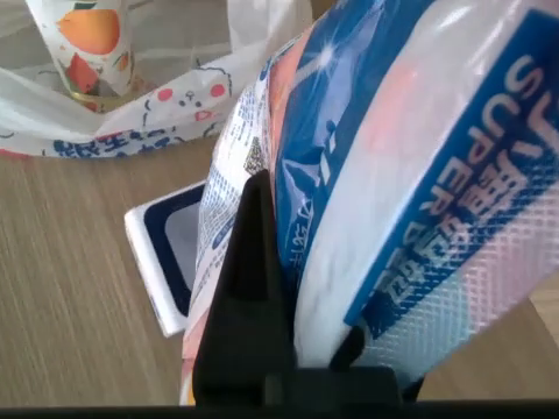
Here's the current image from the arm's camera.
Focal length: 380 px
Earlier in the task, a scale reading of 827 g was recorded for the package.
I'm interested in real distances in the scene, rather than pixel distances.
- how far the point at column 511, row 382 from the point at column 147, row 221
- 13.7 in or so.
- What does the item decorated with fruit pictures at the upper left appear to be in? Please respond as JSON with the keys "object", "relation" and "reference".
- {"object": "fruit-decorated item", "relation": "in", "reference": "translucent plastic bag"}
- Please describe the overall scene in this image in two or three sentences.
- A black gripper is positioned at a blue and white plastic package printed with Chinese characters and the word "SUPER", above a wood-patterned surface. Behind it are a translucent plastic bag with printed decorations and a cup-like item decorated with fruit. A white object with a dark blue border lies partly hidden behind the package.
- Any idea how far the point at column 165, row 251 is from the point at column 164, row 171?
- Just about 4.1 in.
- Find the depth of the point at column 164, row 171.
- Depth: 13.2 in.
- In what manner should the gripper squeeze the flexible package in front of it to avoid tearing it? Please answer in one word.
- Gently
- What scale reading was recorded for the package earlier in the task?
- 827 g
